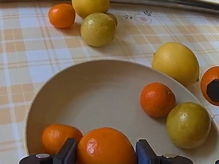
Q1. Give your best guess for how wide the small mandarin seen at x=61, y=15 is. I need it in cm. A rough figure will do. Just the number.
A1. 4

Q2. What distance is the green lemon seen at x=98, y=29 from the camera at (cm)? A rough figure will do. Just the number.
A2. 32

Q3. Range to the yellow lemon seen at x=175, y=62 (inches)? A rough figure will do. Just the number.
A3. 12

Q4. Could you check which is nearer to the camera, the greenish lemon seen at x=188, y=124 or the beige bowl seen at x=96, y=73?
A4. greenish lemon

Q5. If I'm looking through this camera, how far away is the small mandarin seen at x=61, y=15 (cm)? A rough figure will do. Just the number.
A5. 34

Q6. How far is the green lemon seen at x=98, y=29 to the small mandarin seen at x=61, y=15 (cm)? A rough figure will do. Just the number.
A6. 6

